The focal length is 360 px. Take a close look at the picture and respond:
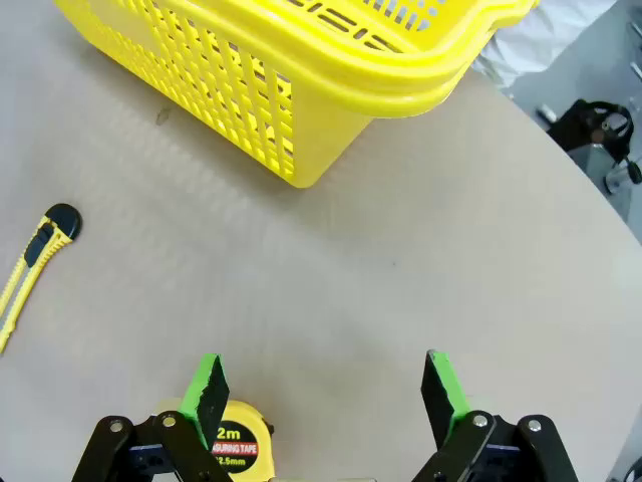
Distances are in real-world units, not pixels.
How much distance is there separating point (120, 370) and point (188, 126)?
0.192 meters

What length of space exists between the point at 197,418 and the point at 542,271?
30.4 centimetres

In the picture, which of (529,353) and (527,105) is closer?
(529,353)

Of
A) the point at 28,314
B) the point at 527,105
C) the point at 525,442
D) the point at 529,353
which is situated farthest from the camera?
the point at 527,105

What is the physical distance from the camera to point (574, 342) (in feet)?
0.918

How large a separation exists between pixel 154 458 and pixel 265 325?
164mm

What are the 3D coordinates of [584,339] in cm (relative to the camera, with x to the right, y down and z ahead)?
(25.5, 8.7, 28.2)

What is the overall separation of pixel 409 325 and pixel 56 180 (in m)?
0.306

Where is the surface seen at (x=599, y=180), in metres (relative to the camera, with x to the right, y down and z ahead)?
(0.920, -0.232, 0.944)

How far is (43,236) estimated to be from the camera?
22.2 cm

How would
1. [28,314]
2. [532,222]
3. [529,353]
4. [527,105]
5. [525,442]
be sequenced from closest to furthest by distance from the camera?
[525,442]
[28,314]
[529,353]
[532,222]
[527,105]

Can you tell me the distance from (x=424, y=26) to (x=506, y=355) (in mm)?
295

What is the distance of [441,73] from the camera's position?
0.077 m

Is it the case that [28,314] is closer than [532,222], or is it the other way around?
[28,314]

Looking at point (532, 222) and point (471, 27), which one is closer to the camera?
point (471, 27)

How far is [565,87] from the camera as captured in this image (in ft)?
5.348

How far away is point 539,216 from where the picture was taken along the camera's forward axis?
0.296 m

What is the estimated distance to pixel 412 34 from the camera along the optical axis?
29.1 centimetres

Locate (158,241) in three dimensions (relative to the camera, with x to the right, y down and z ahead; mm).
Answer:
(-117, -6, 246)

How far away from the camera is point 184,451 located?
0.255 ft

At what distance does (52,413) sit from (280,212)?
0.243 metres

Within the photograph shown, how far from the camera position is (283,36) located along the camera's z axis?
76 millimetres

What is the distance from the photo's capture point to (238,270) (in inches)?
9.85
